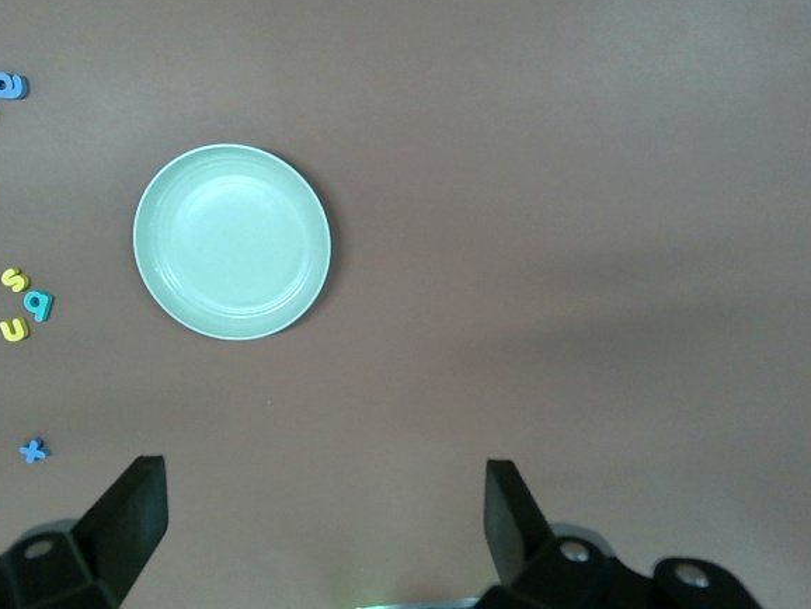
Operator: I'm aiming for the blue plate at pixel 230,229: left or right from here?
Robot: Going by the photo, left.
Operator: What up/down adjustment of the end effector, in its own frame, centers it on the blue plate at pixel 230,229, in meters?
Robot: It's 0.060 m up.
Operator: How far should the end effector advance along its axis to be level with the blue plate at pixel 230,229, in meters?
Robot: It's 0.408 m.
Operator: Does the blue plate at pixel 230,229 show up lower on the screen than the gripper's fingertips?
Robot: No.
